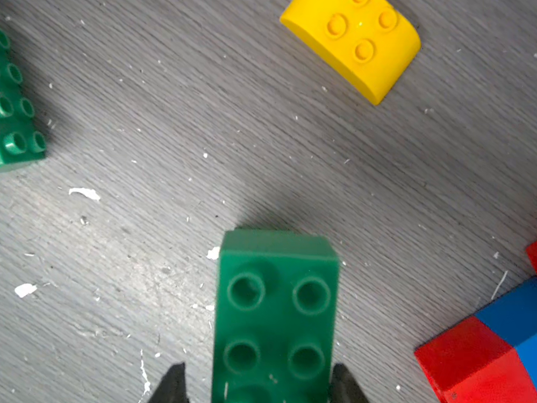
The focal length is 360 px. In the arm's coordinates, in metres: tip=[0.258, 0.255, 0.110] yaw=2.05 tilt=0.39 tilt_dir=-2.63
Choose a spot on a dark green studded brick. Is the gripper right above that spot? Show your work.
Dark green studded brick: at (274, 341)
Spot straight below the gripper: (268, 381)
Gap right in the image ~ 0.002 m
Gap up in the image ~ 0.013 m
Image right, in the arm's axes = (cos(yaw), sin(yaw)) = (cos(2.05), sin(2.05)) = (-0.461, 0.887)
Image up, in the arm's axes = (-sin(yaw), cos(yaw)) = (-0.887, -0.461)
Move = gap right * image right + gap up * image up = 0.002 * (-0.461, 0.887) + 0.013 * (-0.887, -0.461) = (-0.012, -0.004) m
Target = tip + move = (0.258, 0.255) + (-0.012, -0.004) = (0.246, 0.251) m
Distance to move = sqrt((-0.012)**2 + (-0.004)**2) = 0.013 m
Lined up (within 0.02 m)? 0.013 < 0.02, so yes
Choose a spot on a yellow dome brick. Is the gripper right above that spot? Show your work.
Yellow dome brick: at (349, 29)
Spot straight below the gripper: (268, 381)
Gap right in the image ~ 0.035 m
Gap up in the image ~ 0.106 m
Image right, in the arm's axes = (cos(yaw), sin(yaw)) = (cos(2.05), sin(2.05)) = (-0.461, 0.887)
Image up, in the arm's axes = (-sin(yaw), cos(yaw)) = (-0.887, -0.461)
Move = gap right * image right + gap up * image up = 0.035 * (-0.461, 0.887) + 0.106 * (-0.887, -0.461) = (-0.110, -0.018) m
Target = tip + move = (0.258, 0.255) + (-0.110, -0.018) = (0.148, 0.237) m
Distance to move = sqrt((-0.110)**2 + (-0.018)**2) = 0.111 m
Lined up (within 0.02 m)? 0.111 >= 0.02, so no
